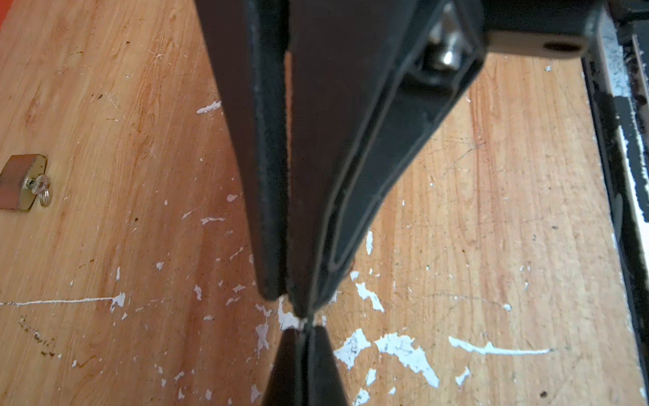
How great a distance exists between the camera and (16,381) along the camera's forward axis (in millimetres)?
286

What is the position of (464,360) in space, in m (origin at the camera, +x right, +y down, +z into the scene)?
(0.080, 0.084, 0.209)

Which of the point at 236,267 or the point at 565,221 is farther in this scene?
the point at 236,267

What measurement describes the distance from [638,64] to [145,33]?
0.448m

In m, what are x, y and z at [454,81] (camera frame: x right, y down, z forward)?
(0.033, -0.029, 0.083)

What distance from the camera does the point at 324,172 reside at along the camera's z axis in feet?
0.203

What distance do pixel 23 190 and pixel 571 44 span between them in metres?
0.444

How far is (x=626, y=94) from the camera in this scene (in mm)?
220

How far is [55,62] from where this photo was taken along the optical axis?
0.380m

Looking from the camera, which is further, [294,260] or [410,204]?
[410,204]

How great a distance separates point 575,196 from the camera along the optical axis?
0.212 m

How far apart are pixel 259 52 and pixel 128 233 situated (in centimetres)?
29.0

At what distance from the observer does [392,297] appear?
226 mm

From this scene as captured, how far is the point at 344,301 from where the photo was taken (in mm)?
232

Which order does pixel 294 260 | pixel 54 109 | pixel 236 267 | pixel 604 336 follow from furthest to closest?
pixel 54 109 → pixel 236 267 → pixel 604 336 → pixel 294 260

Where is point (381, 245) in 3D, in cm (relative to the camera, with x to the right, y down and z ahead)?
(3.9, 2.6, 23.4)

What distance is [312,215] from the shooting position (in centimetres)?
6.8

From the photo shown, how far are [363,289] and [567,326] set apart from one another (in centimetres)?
11.3

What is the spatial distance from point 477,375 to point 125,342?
0.254 metres

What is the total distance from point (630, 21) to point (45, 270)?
0.517 meters

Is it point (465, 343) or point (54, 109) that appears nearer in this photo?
point (465, 343)

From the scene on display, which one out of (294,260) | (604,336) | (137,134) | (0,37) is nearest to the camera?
(294,260)

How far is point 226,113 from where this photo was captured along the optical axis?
69 millimetres
